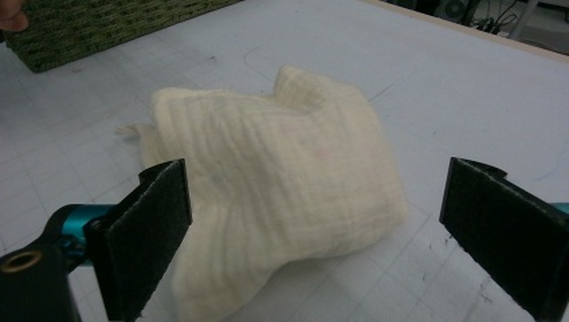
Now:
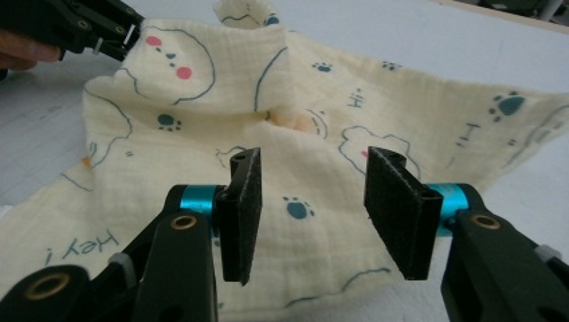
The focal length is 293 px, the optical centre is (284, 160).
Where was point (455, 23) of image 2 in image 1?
out of view
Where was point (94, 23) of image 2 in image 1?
moved
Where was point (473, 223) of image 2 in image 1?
on the gripper
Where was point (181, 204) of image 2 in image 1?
on the gripper
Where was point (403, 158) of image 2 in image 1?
on the gripper
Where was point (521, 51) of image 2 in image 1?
out of view
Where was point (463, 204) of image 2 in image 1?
on the gripper
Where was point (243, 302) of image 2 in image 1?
out of view
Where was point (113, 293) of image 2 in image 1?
on the gripper
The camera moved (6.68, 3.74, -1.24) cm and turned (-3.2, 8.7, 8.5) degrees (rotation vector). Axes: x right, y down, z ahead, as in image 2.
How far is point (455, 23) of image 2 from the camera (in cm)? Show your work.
Match in image 1: out of view, so can't triangulate
Estimated depth ~ 29.5 cm
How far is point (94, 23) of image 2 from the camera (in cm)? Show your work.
Match in image 1: it moved, so can't triangulate
Estimated depth ~ 19.0 cm
